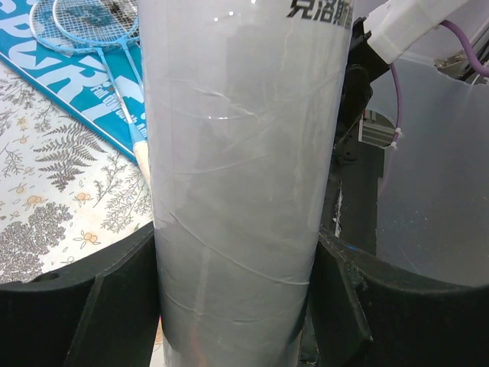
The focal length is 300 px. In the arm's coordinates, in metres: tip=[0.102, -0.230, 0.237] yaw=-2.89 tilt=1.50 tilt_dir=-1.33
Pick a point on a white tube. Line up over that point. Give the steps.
White tube: at (243, 76)
Spot straight below the gripper: (235, 222)
Gap right in the image ≈ -0.007 m (measured in the arm's xy plane; from this camera angle, the point appears right of the landing spot)
Gap up in the image ≈ -0.011 m (measured in the arm's xy plane; from this camera angle, the point appears above the landing spot)
Image right, in the arm's axes = (cos(yaw), sin(yaw)) = (cos(-2.89), sin(-2.89)) = (-0.969, -0.249)
Image up, in the arm's axes = (-sin(yaw), cos(yaw)) = (0.249, -0.969)
Move = gap right * image right + gap up * image up = -0.007 * (-0.969, -0.249) + (-0.011) * (0.249, -0.969) = (0.004, 0.012) m
New position = tip + move = (0.102, -0.230) + (0.004, 0.012) = (0.106, -0.218) m
Distance to move = sqrt(0.004^2 + 0.012^2) = 0.013 m
Lined up already (within 0.02 m)? 0.013 < 0.02, so yes
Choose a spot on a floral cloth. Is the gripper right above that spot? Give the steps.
Floral cloth: at (75, 196)
Spot straight below the gripper: (235, 222)
Gap right in the image ≈ -0.190 m
Gap up in the image ≈ 0.144 m
Image right, in the arm's axes = (cos(yaw), sin(yaw)) = (cos(-2.89), sin(-2.89)) = (-0.969, -0.249)
Image up, in the arm's axes = (-sin(yaw), cos(yaw)) = (0.249, -0.969)
Move = gap right * image right + gap up * image up = -0.190 * (-0.969, -0.249) + 0.144 * (0.249, -0.969) = (0.220, -0.092) m
New position = tip + move = (0.102, -0.230) + (0.220, -0.092) = (0.322, -0.322) m
Distance to move = sqrt(0.220^2 + (-0.092)^2) = 0.238 m
Lined up (within 0.02 m)? 0.238 >= 0.02, so no
